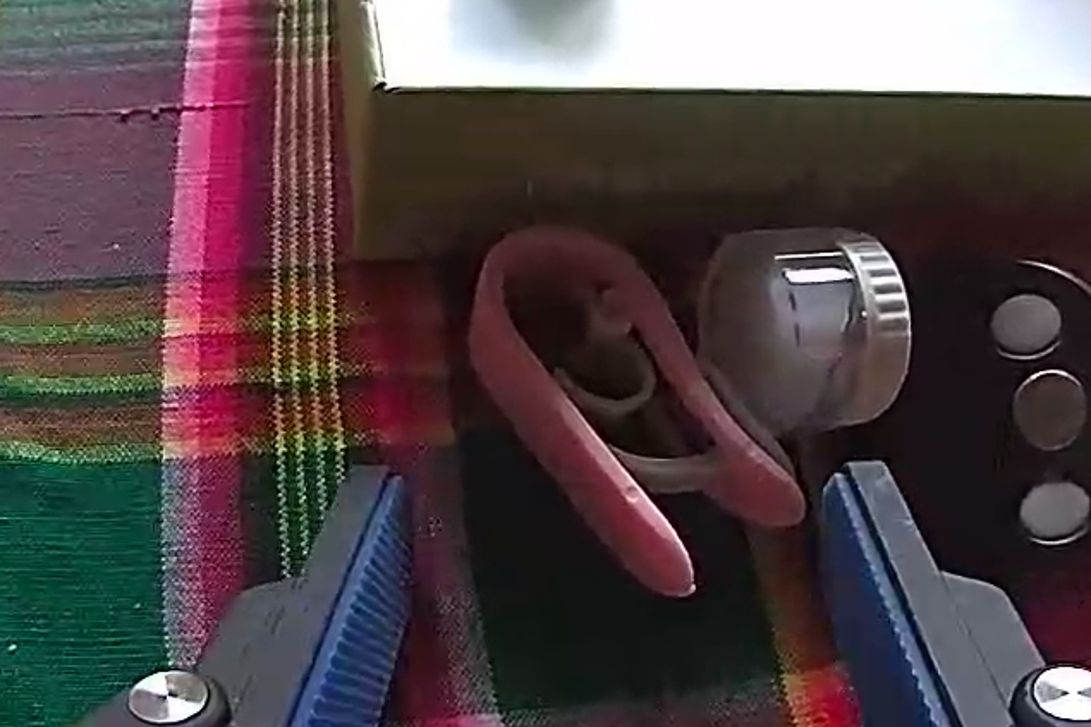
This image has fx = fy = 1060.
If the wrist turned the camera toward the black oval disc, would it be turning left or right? right
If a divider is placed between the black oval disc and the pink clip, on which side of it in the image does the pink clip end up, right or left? left
